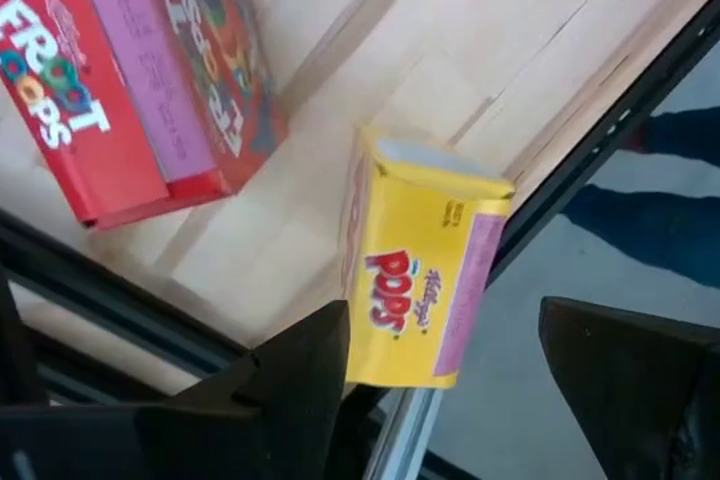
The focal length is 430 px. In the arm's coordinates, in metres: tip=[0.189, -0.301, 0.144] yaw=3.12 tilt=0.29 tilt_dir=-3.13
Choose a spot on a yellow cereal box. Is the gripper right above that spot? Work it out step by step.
Yellow cereal box: pixel (428, 206)
Where the gripper would land: (349, 195)
Error right in the image ≈ 0.002 m
Error up in the image ≈ 0.024 m, ignoring height (the point only appears below the landing spot because of the viewpoint)
Image right, in the arm's axes = (cos(yaw), sin(yaw)) = (cos(3.12), sin(3.12)) = (-1.000, 0.022)
Image up, in the arm's axes = (-sin(yaw), cos(yaw)) = (-0.022, -1.000)
Move = error right × image right + error up × image up = 0.002 × (-1.000, 0.022) + 0.024 × (-0.022, -1.000) = (-0.003, -0.024) m
Target = tip + move = (0.189, -0.301) + (-0.003, -0.024) = (0.186, -0.325) m
Distance to move = √((-0.003)² + (-0.024)²) = 0.024 m
Lined up (within 0.02 m)? 0.024 ≥ 0.02, so no
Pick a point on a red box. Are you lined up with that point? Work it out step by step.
Red box: pixel (158, 138)
Where the gripper would land: (349, 195)
Error right in the image ≈ -0.063 m
Error up in the image ≈ 0.045 m
Image right, in the arm's axes = (cos(yaw), sin(yaw)) = (cos(3.12), sin(3.12)) = (-1.000, 0.022)
Image up, in the arm's axes = (-sin(yaw), cos(yaw)) = (-0.022, -1.000)
Move = error right × image right + error up × image up = -0.063 × (-1.000, 0.022) + 0.045 × (-0.022, -1.000) = (0.062, -0.046) m
Target = tip + move = (0.189, -0.301) + (0.062, -0.046) = (0.251, -0.347) m
Distance to move = √(0.062² + (-0.046)²) = 0.077 m
Lined up (within 0.02 m)? 0.077 ≥ 0.02, so no
